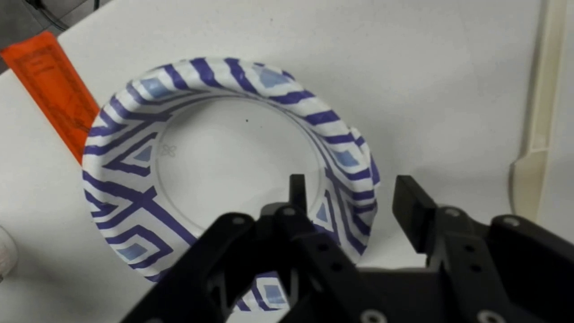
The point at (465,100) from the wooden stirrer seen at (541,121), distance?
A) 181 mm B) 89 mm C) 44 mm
C
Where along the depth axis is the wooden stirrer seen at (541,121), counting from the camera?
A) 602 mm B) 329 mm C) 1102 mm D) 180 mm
D
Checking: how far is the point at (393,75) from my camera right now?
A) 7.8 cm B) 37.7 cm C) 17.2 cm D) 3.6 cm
C
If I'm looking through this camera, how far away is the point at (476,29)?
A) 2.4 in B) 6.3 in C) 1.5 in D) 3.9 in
B
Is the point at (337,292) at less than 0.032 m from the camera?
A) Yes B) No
B
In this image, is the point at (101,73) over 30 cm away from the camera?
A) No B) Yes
A
